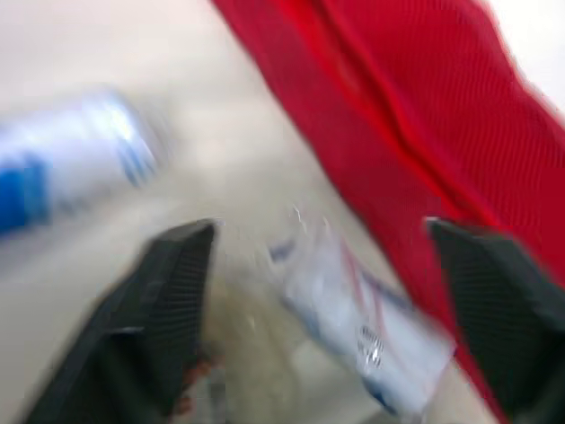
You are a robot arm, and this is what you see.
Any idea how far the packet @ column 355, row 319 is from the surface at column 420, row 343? 2.1 cm
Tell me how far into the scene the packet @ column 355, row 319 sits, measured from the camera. 11.1 cm
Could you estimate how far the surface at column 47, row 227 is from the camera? 11.6 cm
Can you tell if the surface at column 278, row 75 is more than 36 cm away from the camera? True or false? false
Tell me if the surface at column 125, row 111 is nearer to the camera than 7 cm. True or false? false
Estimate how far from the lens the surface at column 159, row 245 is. 7.6 cm
